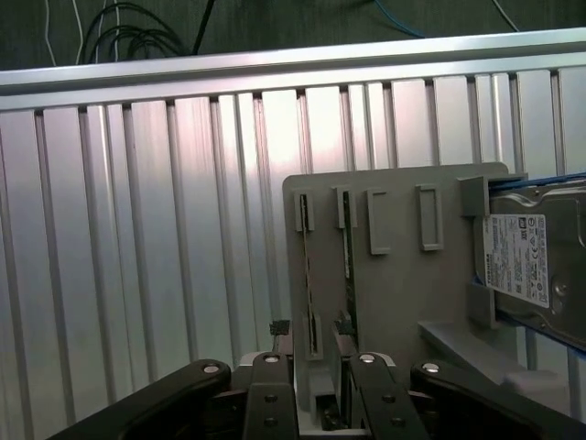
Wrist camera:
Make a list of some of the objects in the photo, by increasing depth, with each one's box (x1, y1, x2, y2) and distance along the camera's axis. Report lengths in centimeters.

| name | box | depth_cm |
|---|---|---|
| blue cable | [490, 172, 586, 192] | 24.0 |
| blue cable | [496, 310, 586, 360] | 28.3 |
| gray plastic holder | [460, 173, 527, 217] | 30.2 |
| gray plastic holder | [466, 283, 501, 329] | 30.6 |
| gray plastic holder | [283, 163, 510, 410] | 32.3 |
| black cable | [191, 0, 215, 55] | 105.5 |
| black cable | [88, 25, 183, 63] | 115.6 |
| black cable | [127, 29, 179, 59] | 115.7 |

